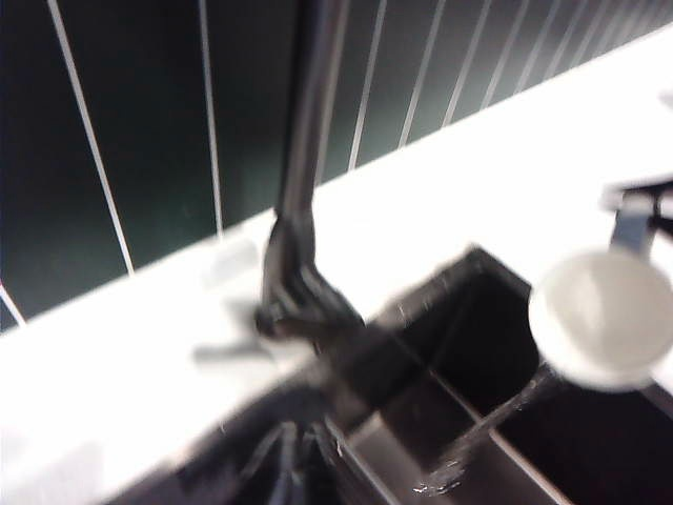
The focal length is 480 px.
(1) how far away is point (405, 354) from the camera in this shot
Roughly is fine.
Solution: 52 cm.
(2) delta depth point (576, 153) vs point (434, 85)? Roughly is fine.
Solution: 19 cm.
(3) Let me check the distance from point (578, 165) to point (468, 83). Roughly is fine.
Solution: 23 cm.
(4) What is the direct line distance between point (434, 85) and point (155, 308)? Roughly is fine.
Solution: 35 cm.
